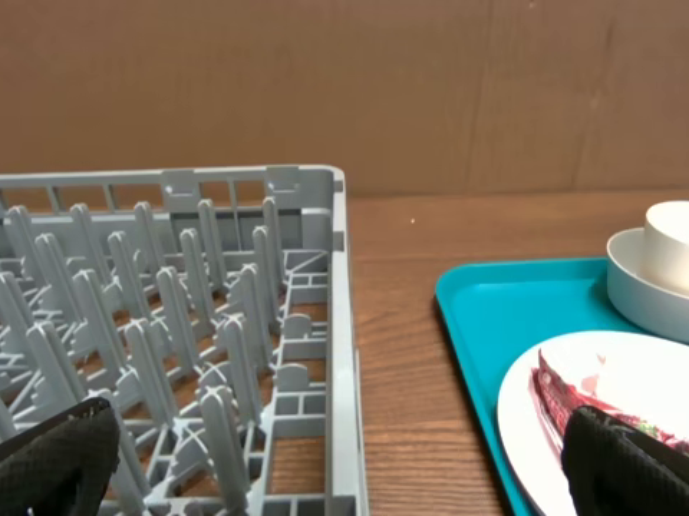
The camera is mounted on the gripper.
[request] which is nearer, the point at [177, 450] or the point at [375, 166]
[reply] point at [177, 450]
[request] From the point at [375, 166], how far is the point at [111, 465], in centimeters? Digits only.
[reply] 54.2
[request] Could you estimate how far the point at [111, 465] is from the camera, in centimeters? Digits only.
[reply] 9.3
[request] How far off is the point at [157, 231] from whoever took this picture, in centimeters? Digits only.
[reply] 44.4
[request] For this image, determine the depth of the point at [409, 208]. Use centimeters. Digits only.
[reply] 58.3
